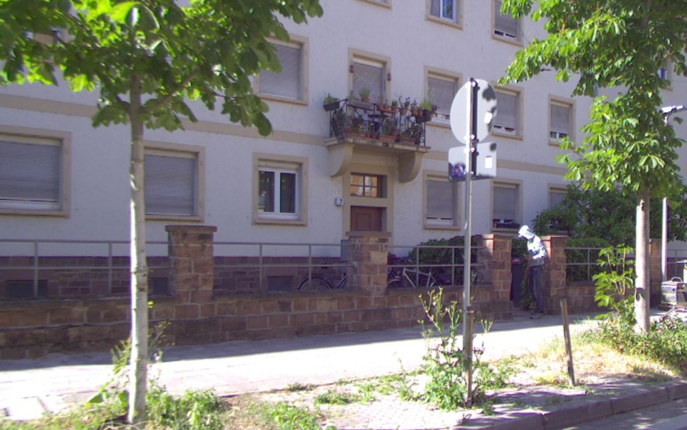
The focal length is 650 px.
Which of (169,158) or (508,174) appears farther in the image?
(508,174)

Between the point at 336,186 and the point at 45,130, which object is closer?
the point at 45,130

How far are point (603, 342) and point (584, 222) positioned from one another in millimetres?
11342

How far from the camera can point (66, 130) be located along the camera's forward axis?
46.3 feet

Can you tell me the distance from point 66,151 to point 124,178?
121cm

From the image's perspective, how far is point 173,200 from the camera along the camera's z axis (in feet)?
50.4

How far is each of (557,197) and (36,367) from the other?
60.2 feet

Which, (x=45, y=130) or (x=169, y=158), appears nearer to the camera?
(x=45, y=130)

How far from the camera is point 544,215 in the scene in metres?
19.6

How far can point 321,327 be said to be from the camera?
396 inches

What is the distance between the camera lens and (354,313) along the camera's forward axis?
34.1 ft

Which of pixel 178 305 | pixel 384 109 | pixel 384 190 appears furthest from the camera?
pixel 384 190

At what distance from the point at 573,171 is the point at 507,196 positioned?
12.7m

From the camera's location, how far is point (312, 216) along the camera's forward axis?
17.0 meters

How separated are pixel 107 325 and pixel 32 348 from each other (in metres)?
0.85

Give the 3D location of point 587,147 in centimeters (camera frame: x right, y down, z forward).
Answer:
(334, -89, 858)

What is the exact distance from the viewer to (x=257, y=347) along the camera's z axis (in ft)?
29.1

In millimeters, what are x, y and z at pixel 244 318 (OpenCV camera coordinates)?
(-1388, 1429, 9446)

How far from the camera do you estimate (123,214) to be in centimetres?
1465

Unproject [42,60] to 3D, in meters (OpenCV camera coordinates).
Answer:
(-2.19, -1.09, 5.10)

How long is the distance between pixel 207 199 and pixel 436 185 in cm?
698

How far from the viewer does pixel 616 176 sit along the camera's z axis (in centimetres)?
811

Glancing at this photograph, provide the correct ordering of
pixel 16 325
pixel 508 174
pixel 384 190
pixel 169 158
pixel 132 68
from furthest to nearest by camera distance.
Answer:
pixel 508 174 > pixel 384 190 > pixel 169 158 > pixel 16 325 > pixel 132 68
